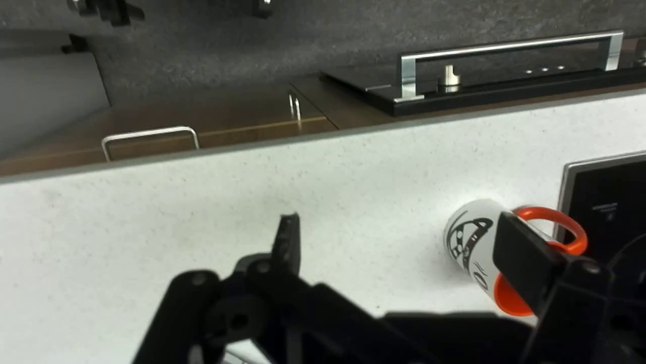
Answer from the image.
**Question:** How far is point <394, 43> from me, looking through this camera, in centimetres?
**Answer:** Point <394, 43> sits about 128.3 centimetres away.

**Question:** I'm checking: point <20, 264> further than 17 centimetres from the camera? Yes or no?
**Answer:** yes

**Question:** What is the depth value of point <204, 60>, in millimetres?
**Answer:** That's 1204 millimetres.

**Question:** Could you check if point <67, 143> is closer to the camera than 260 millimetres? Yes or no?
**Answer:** no

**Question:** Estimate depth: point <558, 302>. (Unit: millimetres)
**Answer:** The depth is 91 millimetres.

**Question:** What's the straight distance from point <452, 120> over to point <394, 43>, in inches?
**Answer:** It comes to 39.2 inches.

